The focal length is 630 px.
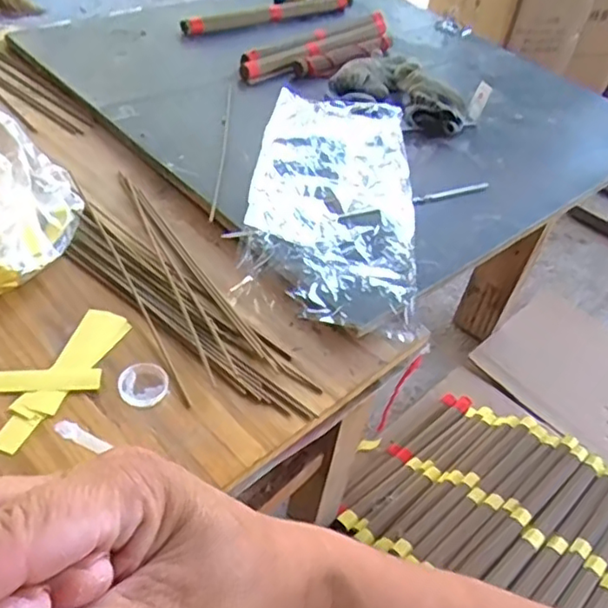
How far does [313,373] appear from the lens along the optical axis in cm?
53.6

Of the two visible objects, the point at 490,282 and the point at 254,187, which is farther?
the point at 490,282

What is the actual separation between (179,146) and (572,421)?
783 mm

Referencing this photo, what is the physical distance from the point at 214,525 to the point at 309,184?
21.10 inches

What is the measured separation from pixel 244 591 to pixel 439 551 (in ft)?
2.134

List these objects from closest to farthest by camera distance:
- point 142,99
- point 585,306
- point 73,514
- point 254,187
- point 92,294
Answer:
point 73,514 < point 92,294 < point 254,187 < point 142,99 < point 585,306

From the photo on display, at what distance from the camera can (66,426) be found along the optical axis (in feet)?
1.440

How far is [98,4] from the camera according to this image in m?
2.080

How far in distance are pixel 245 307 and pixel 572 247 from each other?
109.2cm

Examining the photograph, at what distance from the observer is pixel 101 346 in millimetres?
522

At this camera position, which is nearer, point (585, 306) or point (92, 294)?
point (92, 294)

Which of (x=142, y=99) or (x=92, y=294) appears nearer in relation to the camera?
(x=92, y=294)

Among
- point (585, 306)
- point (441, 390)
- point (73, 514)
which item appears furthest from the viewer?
point (585, 306)

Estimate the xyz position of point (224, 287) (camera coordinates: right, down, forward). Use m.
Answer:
(-0.073, -0.015, 0.584)

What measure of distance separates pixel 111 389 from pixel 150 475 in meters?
0.343

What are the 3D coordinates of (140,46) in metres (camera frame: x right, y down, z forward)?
(-0.236, -0.372, 0.914)

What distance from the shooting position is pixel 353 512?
2.784 ft

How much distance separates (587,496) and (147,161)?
69.8 cm

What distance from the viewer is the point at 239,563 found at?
17.6cm

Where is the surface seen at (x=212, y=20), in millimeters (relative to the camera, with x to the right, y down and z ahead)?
(-142, -440, 984)

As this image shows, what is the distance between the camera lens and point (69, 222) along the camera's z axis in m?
0.608

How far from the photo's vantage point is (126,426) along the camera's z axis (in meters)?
0.476

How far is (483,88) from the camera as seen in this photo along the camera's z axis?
0.853 metres
